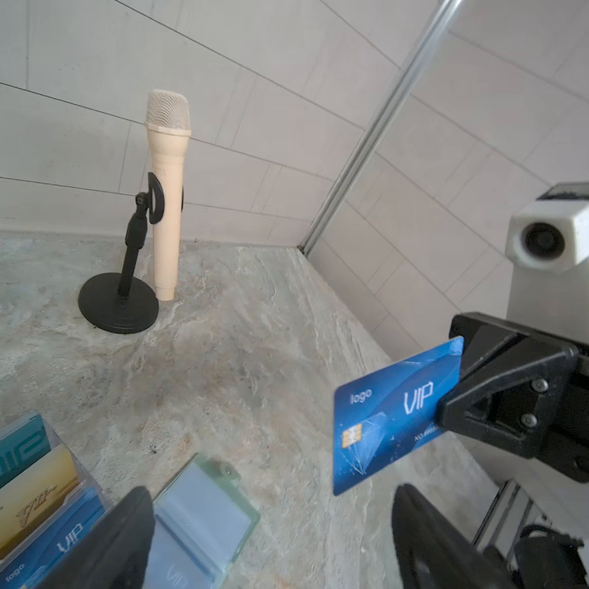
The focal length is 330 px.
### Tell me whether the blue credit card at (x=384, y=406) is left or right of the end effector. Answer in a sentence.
For alignment with the blue credit card at (x=384, y=406), the direction of travel is right.

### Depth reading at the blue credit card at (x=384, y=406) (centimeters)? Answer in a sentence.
The photo places the blue credit card at (x=384, y=406) at a depth of 15.4 cm.

